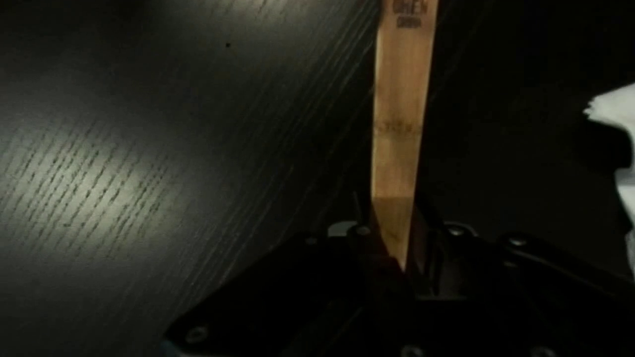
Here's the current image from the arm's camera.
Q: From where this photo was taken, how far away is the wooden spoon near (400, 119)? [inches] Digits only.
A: 5.7
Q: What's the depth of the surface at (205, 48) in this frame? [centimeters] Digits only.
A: 19.2
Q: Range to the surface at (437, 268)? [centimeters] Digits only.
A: 12.9
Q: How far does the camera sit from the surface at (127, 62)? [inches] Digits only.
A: 7.6
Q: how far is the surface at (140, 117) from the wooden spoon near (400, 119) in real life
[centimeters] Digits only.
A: 14.0
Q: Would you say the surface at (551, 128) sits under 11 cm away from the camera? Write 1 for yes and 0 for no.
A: 0
